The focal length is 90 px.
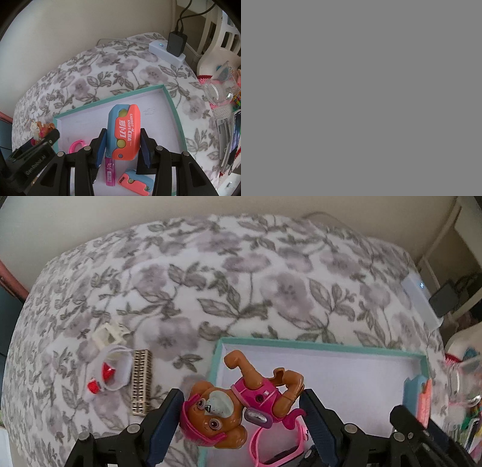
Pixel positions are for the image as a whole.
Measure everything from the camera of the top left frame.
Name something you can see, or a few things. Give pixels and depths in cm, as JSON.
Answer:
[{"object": "orange-and-blue carrot knife toy", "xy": [124, 134], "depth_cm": 10.2}]

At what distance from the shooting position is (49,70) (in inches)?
14.61

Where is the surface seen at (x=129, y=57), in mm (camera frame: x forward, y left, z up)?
(262, -23, 152)

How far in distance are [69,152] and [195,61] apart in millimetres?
500

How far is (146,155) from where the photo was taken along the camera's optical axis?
75mm

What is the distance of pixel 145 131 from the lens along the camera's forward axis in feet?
0.34

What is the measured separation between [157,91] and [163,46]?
0.525 ft

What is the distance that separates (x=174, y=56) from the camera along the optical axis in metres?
0.20

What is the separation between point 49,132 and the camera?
0.367 ft

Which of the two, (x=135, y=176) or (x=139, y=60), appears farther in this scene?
(x=139, y=60)

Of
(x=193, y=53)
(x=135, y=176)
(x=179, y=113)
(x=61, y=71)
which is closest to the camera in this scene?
(x=135, y=176)

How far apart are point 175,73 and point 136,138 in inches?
8.35

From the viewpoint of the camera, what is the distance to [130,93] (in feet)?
0.61

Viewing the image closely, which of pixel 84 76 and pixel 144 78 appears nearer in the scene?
pixel 144 78

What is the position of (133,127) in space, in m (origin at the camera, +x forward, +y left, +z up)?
(0.104, -0.013, -0.024)

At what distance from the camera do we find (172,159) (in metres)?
0.06

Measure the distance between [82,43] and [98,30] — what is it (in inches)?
3.78

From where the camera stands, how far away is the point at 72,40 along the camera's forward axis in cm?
29.2
